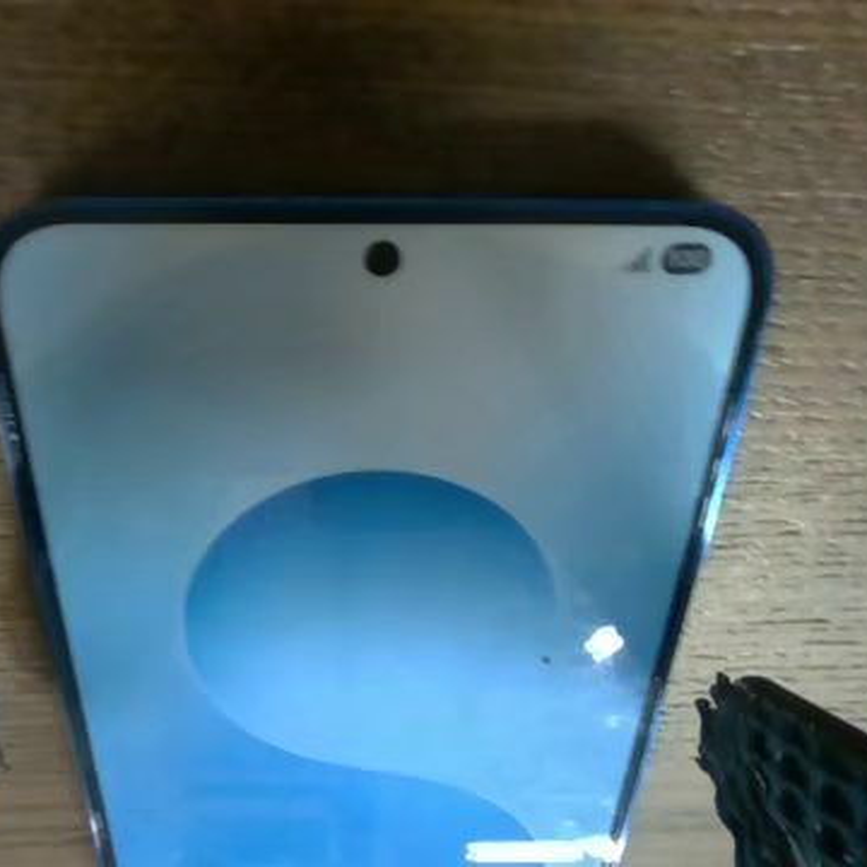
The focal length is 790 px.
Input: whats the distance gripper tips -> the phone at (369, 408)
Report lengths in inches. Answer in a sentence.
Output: Measured from the fingertips, the phone at (369, 408) is 1.6 in away.
